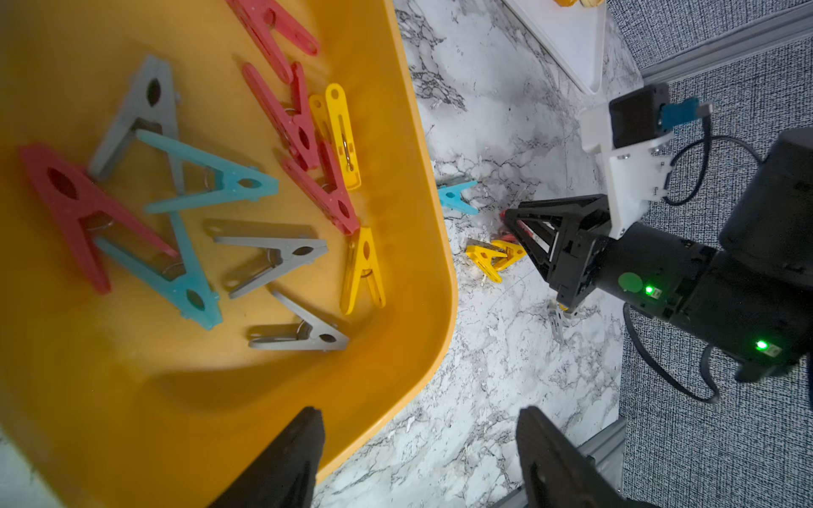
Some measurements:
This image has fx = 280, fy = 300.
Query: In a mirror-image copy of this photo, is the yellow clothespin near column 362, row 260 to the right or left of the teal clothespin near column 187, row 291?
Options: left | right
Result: left
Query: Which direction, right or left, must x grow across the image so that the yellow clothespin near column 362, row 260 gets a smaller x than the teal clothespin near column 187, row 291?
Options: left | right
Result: left
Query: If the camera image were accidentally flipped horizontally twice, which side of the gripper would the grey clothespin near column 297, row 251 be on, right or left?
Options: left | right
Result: left
